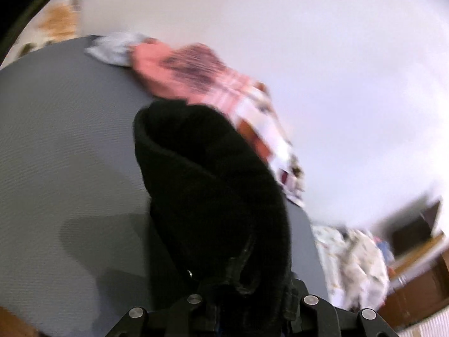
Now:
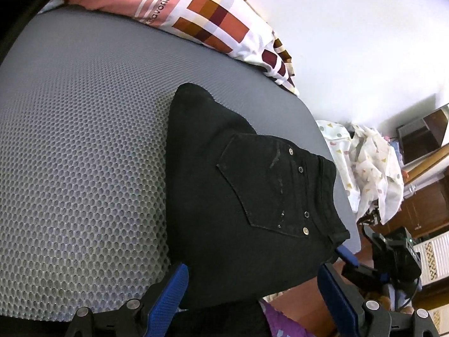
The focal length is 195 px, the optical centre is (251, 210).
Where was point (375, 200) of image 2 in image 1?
[357, 297]
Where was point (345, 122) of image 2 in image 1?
[341, 226]
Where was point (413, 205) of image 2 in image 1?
[403, 295]
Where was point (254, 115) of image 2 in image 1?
hidden
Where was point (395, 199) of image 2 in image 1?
[377, 295]
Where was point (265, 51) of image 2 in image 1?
[281, 170]
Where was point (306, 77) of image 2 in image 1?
[311, 188]
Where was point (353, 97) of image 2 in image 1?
[350, 204]
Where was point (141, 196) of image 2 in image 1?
hidden
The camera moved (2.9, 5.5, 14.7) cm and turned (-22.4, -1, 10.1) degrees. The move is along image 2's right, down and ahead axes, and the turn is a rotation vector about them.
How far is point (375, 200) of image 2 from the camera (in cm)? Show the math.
In image 1: (357, 297)
Lens distortion: too large to triangulate
Depth by eye ≈ 87.5 cm
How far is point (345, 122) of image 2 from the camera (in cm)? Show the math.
In image 1: (341, 226)
Lens distortion: too large to triangulate
Depth by eye ≈ 98.2 cm
